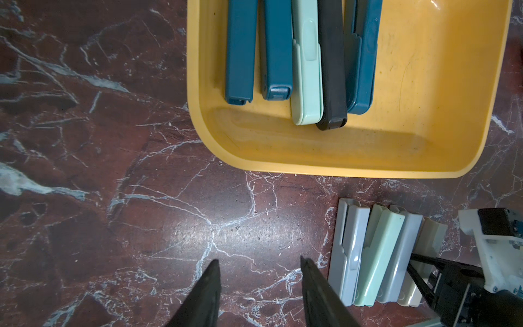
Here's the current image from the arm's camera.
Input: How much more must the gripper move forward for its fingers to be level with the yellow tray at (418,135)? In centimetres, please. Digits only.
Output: 21.1
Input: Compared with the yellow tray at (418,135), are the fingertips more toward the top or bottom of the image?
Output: bottom
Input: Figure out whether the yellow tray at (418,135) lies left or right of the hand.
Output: right
